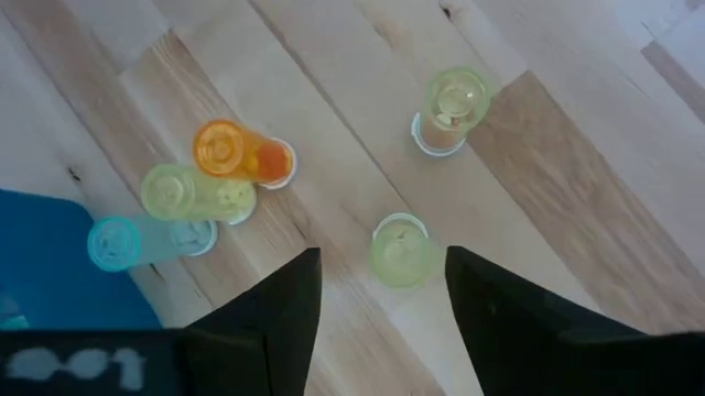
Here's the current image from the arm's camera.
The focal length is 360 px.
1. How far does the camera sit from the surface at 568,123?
0.174 m
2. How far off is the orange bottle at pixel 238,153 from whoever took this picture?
0.134 m
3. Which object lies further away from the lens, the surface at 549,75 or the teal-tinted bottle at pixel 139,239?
the surface at 549,75
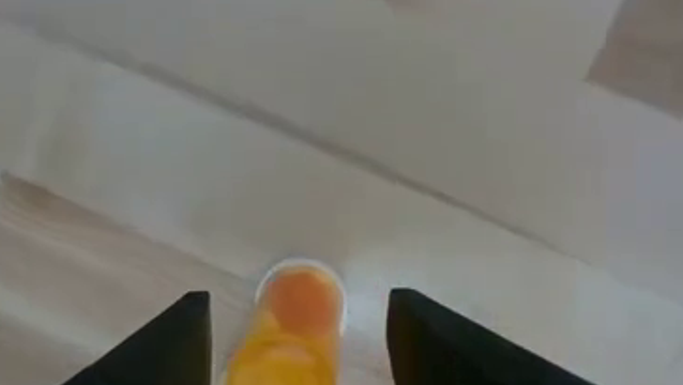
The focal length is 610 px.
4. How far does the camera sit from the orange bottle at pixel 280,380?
0.118 m
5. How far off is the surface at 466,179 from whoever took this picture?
0.174 m
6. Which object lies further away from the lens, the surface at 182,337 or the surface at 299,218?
the surface at 299,218
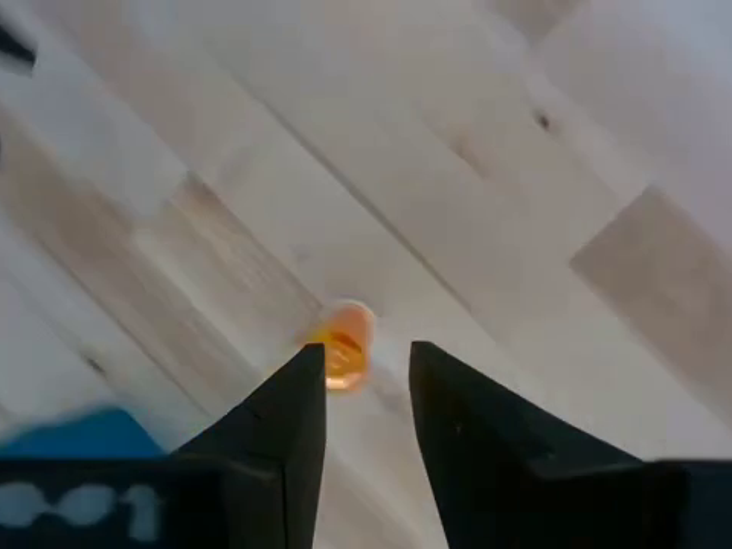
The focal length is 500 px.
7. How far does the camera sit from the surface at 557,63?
0.209 m
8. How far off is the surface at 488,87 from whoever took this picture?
0.211 m
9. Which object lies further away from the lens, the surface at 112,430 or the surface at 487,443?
the surface at 112,430
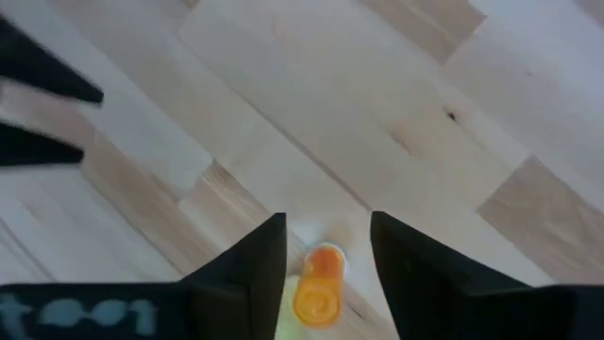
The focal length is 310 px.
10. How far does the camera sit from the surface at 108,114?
0.220 m
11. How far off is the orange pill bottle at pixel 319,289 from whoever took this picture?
0.139 m
